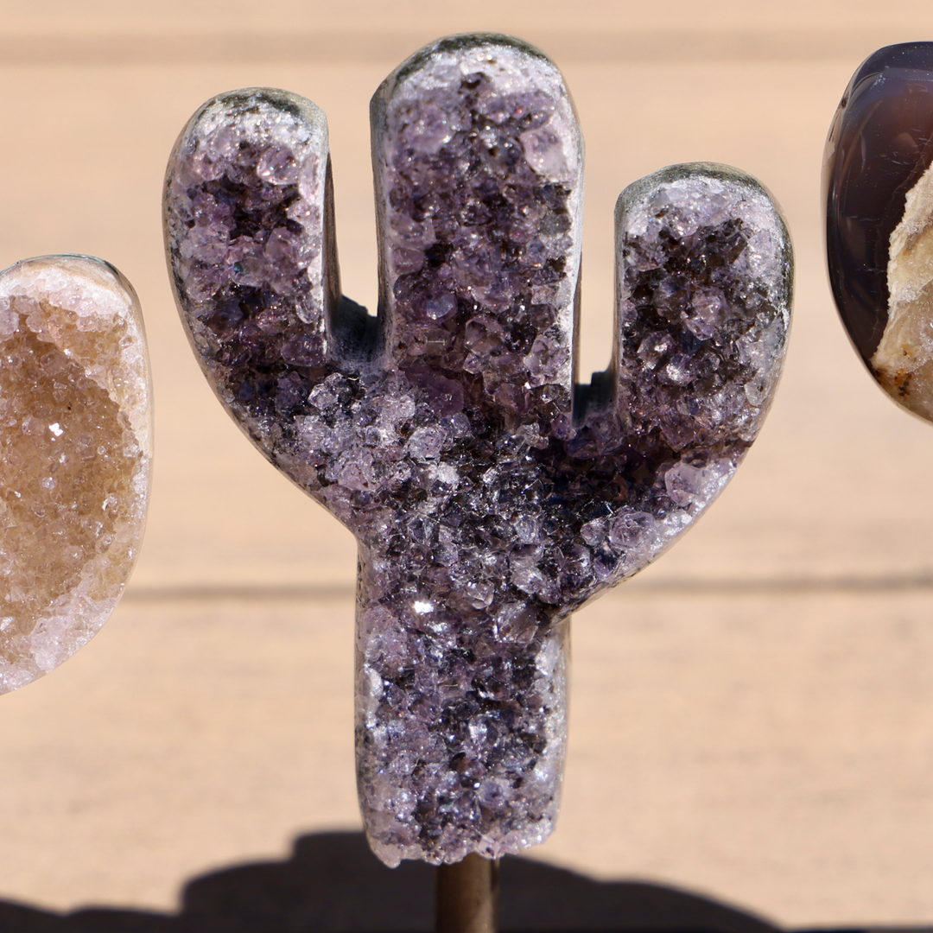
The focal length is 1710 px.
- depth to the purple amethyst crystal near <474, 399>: 8 inches
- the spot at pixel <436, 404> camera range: 8 inches
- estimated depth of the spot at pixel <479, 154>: 8 inches
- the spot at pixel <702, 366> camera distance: 8 inches
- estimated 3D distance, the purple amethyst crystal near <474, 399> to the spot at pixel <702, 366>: 1 inch
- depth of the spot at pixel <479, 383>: 8 inches
